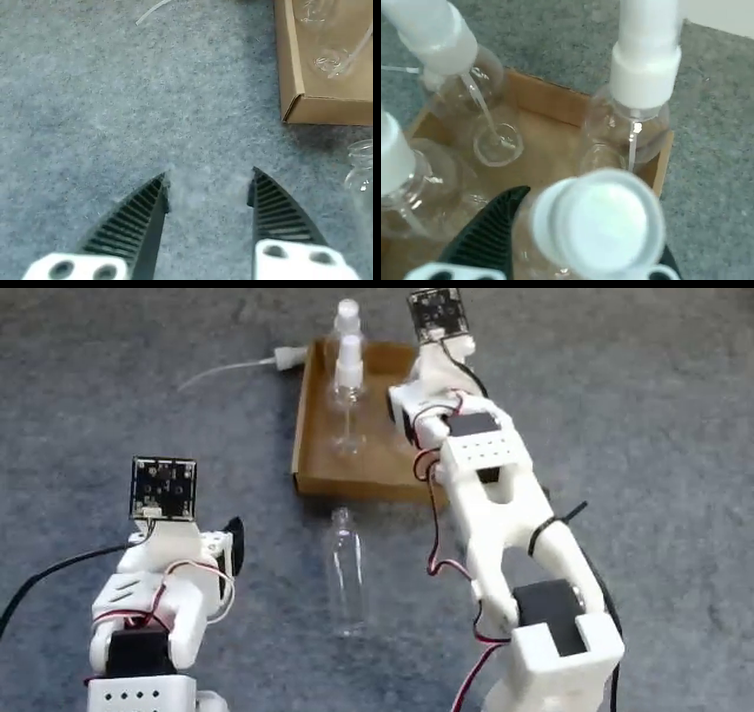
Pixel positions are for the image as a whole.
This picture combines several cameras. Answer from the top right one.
Q1. How far apart are the spot at pixel (x=679, y=155) and the box @ (x=548, y=96) in real space, point to point?
A1. 0.112 metres

Q2. I'm trying to figure out if the spot at pixel (x=472, y=236) or the spot at pixel (x=557, y=49) is closer to the camera. Which?
A2. The spot at pixel (x=472, y=236)

Q3. If you stretched a string from the spot at pixel (x=465, y=244) straight to the spot at pixel (x=472, y=236), how long would it be?
A3. 0.004 metres

Q4. I want to know how far the box @ (x=548, y=96) is from the camera.
A4. 0.188 metres

Q5. Camera distance of the spot at pixel (x=465, y=244)?
A5. 0.082 metres

Q6. How far from the camera would you say the spot at pixel (x=706, y=178) is?
A6. 0.201 metres

Q7. How far apart, point to point, are the spot at pixel (x=443, y=16) and the spot at pixel (x=557, y=49)?
A7. 0.165 metres

